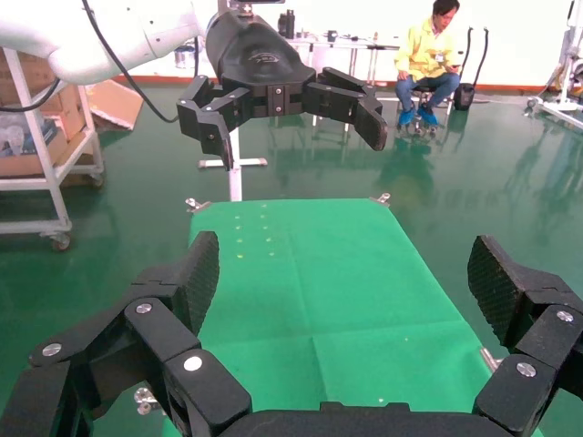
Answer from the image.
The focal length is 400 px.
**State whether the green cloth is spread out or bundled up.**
Spread out flat, with light creases

**which is deeper the spot at (106, 257) or the green cloth @ (314, 272)**
the spot at (106, 257)

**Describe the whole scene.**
A black gripper in the foreground looks over a surface covered with green cloth, and a second black gripper on a white robot arm hangs above the far end. The room has a shiny green floor, with a white-framed rack holding cardboard on the left. In the background, someone in a yellow top sits near a table.

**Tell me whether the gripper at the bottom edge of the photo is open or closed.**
The gripper is open, with its two fingers spread wide apart.

**between the spot at (250, 213) and the spot at (37, 124) which is further from camera**
the spot at (37, 124)

**How far from the camera would you say the seated person @ (428, 54) is (meters)? No need to be exact.**
3.9 meters

